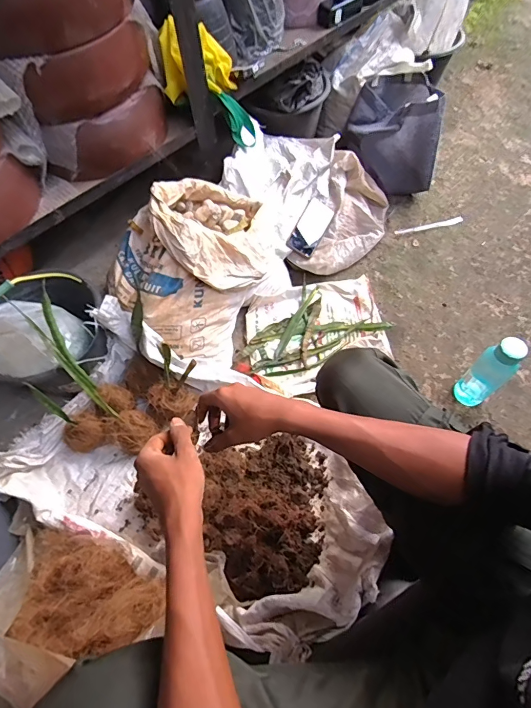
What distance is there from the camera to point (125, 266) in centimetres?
88.1

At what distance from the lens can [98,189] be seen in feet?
2.814

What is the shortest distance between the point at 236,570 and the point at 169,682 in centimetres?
46.1

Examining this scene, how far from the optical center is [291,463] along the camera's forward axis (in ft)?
2.735

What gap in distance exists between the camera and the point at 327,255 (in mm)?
1030

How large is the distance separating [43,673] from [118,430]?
1.298 feet

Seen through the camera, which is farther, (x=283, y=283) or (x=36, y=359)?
(x=283, y=283)

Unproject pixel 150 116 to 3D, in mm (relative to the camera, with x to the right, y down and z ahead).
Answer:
(-260, -538, 889)

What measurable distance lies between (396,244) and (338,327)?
13.16 inches

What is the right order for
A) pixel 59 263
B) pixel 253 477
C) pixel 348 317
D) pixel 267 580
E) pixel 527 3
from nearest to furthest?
pixel 267 580 → pixel 253 477 → pixel 348 317 → pixel 59 263 → pixel 527 3

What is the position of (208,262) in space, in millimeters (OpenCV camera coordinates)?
(-119, -193, 824)

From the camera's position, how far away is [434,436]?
16.32 inches

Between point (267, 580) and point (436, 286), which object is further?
point (436, 286)

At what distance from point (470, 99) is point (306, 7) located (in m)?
0.701

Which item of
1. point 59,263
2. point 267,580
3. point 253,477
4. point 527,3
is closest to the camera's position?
point 267,580

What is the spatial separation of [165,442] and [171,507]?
0.330 feet

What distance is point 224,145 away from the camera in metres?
1.000

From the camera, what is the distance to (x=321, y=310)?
103.2 cm

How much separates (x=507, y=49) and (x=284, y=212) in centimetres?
129.2

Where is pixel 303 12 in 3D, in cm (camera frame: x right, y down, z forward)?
(10.3, -93.4, 107.5)

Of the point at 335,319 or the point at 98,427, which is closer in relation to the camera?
the point at 98,427

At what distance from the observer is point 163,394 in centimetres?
85.4

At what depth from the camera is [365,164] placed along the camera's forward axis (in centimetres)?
117.5
